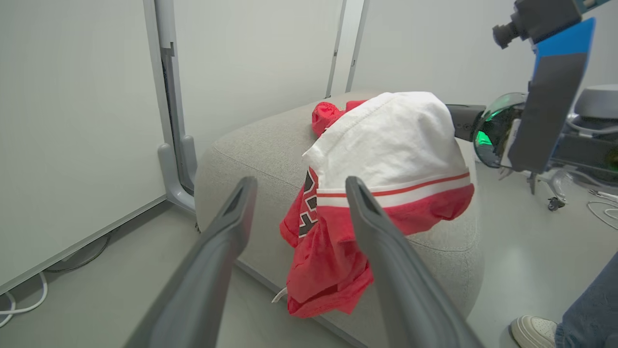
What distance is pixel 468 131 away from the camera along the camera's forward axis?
0.736 ft

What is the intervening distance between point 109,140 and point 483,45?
1.443 metres

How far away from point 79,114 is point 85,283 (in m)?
0.394

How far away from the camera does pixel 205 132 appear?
30.65 inches

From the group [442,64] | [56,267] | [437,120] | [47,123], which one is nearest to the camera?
[437,120]

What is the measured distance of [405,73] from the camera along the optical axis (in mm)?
1270

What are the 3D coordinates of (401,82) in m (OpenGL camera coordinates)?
(0.516, 0.469, -1.298)

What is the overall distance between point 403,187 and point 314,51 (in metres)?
1.188

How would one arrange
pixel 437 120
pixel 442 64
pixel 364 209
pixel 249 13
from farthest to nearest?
pixel 442 64 → pixel 249 13 → pixel 437 120 → pixel 364 209

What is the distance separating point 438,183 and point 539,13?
12.3 centimetres

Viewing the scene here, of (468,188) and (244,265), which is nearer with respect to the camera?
(468,188)

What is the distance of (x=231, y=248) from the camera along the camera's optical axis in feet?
0.255

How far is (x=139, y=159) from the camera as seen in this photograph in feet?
1.985

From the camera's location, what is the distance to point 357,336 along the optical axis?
39.2 cm

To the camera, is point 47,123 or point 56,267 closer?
point 47,123

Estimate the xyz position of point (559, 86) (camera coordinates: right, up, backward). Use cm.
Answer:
(13.1, 4.2, -11.6)

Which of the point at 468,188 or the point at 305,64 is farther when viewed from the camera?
the point at 305,64

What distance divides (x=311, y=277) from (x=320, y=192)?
11.4 cm

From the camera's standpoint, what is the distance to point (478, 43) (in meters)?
1.050

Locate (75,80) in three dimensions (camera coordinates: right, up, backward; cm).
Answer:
(-45.1, 16.7, -43.2)

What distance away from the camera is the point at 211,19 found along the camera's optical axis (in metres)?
0.649

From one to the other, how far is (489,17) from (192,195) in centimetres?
141.1

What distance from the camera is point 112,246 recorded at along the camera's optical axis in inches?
24.55
